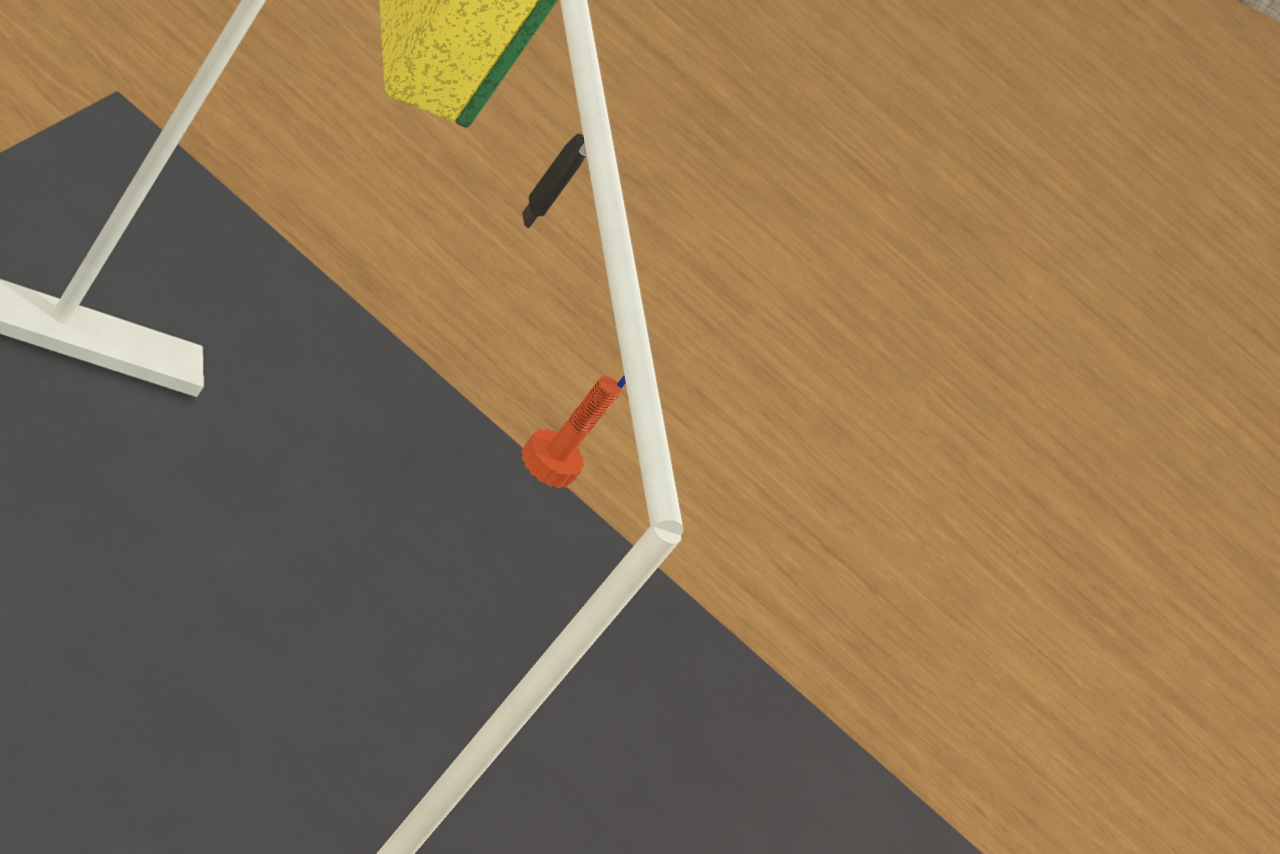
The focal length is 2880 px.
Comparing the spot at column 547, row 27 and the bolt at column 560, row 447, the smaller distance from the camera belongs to the bolt at column 560, row 447.
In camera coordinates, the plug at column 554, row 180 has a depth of 3.2 feet.
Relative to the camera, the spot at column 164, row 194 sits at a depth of 5.2 feet.
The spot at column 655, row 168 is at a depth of 10.4 feet.
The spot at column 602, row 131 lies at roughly 3.1 feet from the camera.
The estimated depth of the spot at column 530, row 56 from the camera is 10.5 feet.
